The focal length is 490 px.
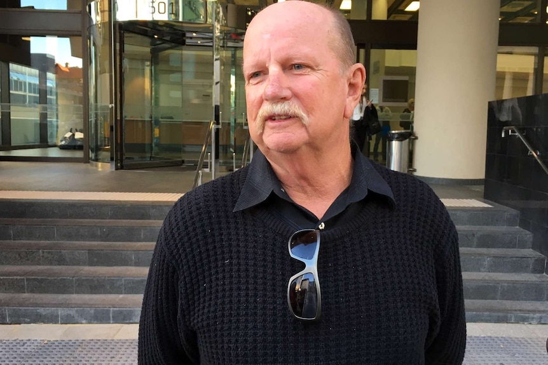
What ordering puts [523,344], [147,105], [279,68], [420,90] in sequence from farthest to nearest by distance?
[147,105] > [420,90] > [523,344] > [279,68]

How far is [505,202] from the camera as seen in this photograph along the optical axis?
4.77m

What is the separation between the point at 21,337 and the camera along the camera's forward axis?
336cm

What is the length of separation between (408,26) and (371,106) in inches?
134

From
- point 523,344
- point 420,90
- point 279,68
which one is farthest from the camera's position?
point 420,90

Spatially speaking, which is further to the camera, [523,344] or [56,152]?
[56,152]

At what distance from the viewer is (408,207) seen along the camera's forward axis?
1155mm

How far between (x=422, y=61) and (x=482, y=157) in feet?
5.51

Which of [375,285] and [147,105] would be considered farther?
[147,105]

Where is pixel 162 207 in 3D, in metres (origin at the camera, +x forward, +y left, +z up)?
(4.49, 1.03, -0.23)

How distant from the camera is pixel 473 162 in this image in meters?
7.12

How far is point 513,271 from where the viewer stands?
13.3ft

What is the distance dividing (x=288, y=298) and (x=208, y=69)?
958 centimetres

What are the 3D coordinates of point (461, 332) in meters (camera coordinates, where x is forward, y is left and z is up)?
(1.27, -0.49, -0.39)

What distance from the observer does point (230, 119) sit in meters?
7.88

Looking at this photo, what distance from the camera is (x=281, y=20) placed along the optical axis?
1022 millimetres

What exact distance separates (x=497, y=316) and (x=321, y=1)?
3263mm

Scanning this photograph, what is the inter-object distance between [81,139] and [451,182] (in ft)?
24.0

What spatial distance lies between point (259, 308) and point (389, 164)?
660 cm

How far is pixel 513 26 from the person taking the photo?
9898 millimetres

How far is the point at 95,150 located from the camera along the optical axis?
30.0 feet

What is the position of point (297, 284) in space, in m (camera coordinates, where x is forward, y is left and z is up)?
(1.01, -0.05, -0.21)
